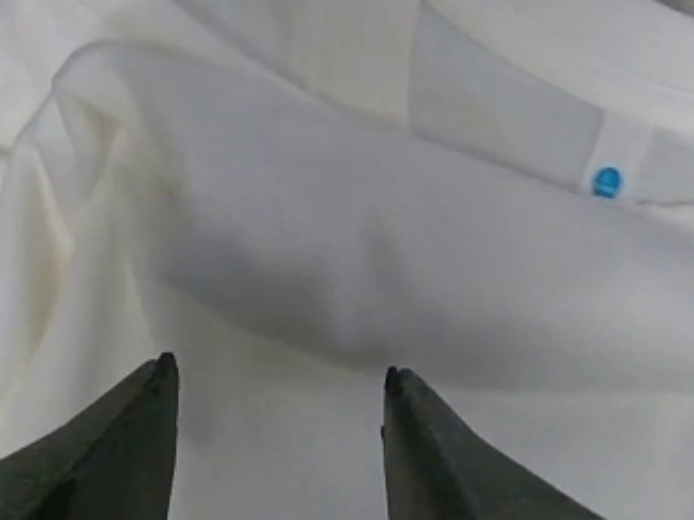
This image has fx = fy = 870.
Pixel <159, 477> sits 130 mm from the camera.
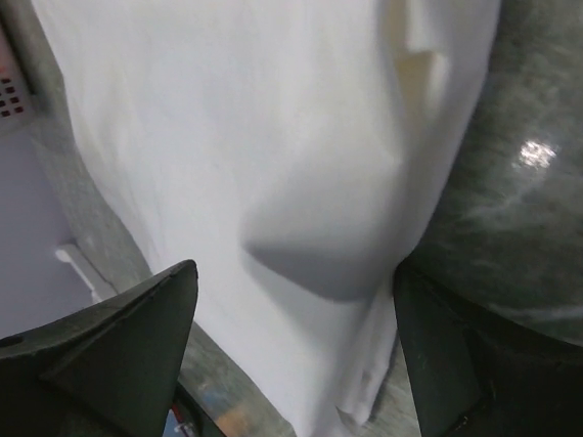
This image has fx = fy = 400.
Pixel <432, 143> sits 99 mm from the camera.
